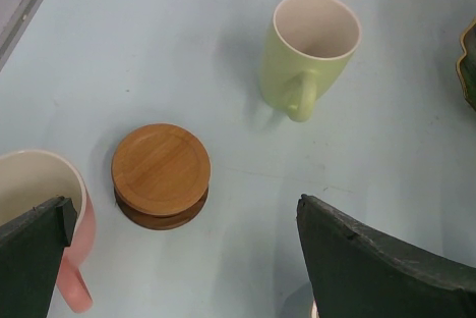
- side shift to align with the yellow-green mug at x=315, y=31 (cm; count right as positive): +13.1
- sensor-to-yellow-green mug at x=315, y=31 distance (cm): 39.1
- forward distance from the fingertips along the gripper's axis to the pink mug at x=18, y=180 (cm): 9.6
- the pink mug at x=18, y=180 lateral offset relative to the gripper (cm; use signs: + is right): -12.3
